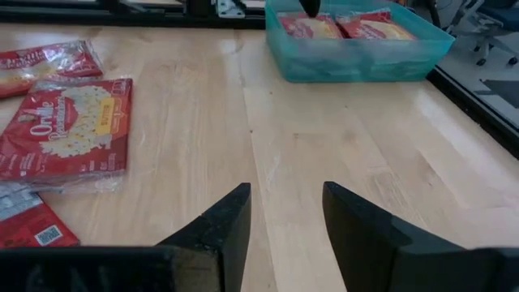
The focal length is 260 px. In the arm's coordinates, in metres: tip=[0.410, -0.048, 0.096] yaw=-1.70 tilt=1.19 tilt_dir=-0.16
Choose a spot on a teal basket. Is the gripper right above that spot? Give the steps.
Teal basket: at (325, 60)
Where the gripper would land: (266, 286)
Offset right in the picture ≈ 0.078 m
Offset up in the picture ≈ 0.262 m
Picture right, in the arm's axes = (cos(yaw), sin(yaw)) = (cos(-1.70), sin(-1.70)) = (-0.129, -0.992)
Picture up, in the arm's axes = (-sin(yaw), cos(yaw)) = (0.992, -0.129)
Move = offset right × picture right + offset up × picture up = 0.078 × (-0.129, -0.992) + 0.262 × (0.992, -0.129) = (0.250, -0.111) m
Target = tip + move = (0.410, -0.048) + (0.250, -0.111) = (0.660, -0.159) m
Distance to move = √(0.250² + (-0.111)²) = 0.274 m
Lined up (within 0.02 m)? 0.274 ≥ 0.02, so no
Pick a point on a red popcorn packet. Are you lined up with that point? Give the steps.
Red popcorn packet: at (67, 59)
Where the gripper would land: (266, 286)
Offset right in the picture ≈ -0.266 m
Offset up in the picture ≈ 0.268 m
Picture right, in the arm's axes = (cos(yaw), sin(yaw)) = (cos(-1.70), sin(-1.70)) = (-0.129, -0.992)
Picture up, in the arm's axes = (-sin(yaw), cos(yaw)) = (0.992, -0.129)
Move = offset right × picture right + offset up × picture up = -0.266 × (-0.129, -0.992) + 0.268 × (0.992, -0.129) = (0.300, 0.229) m
Target = tip + move = (0.410, -0.048) + (0.300, 0.229) = (0.710, 0.181) m
Distance to move = √(0.300² + 0.229²) = 0.377 m
Lined up (within 0.02 m)? 0.377 ≥ 0.02, so no
